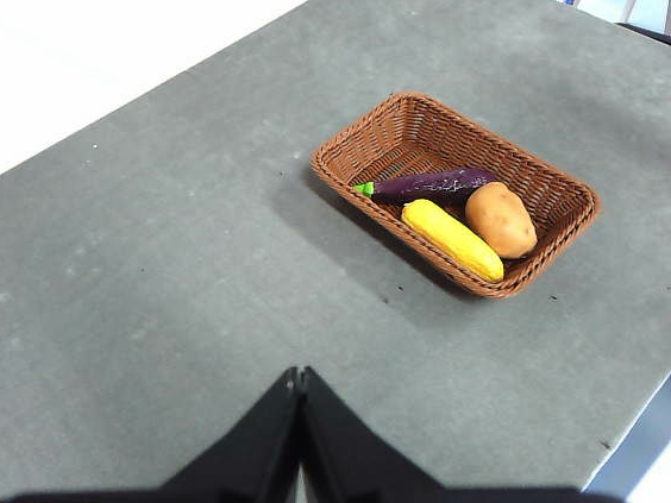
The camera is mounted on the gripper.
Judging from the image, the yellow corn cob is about 13 cm long.
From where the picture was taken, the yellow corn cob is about 61 cm away.
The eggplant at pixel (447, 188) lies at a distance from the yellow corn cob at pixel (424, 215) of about 6 cm.
